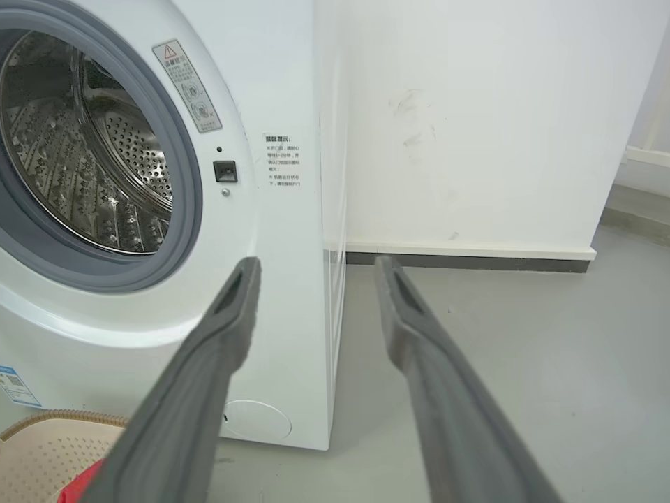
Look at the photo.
Q: Tell me the distance from the viewpoint to the spot at pixel [80, 376]. Report lengths in cm.
A: Roughly 52.2 centimetres.
Q: Work out how far the spot at pixel [80, 376] is from the spot at pixel [623, 417]. Report lengths in cm.
A: Roughly 94.6 centimetres.
Q: What depth would a depth sensor at the camera report for the spot at pixel [570, 42] in cm?
A: Roughly 74.3 centimetres.
